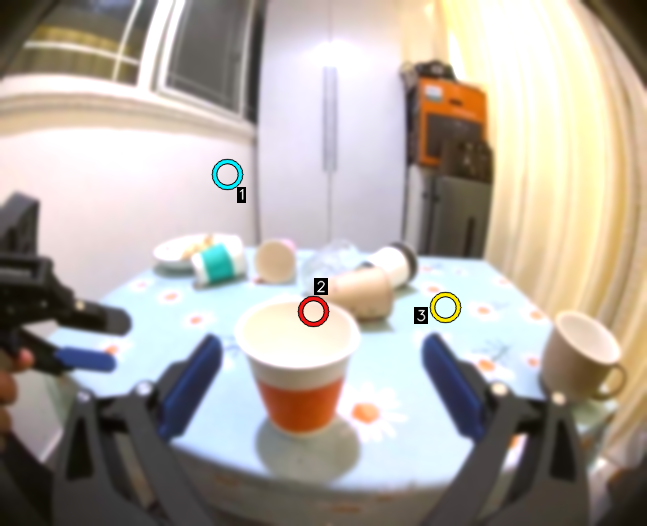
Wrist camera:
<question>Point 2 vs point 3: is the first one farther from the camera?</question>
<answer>No.</answer>
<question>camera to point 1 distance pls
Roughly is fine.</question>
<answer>127 centimetres.</answer>
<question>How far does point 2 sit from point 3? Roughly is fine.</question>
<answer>26 centimetres.</answer>
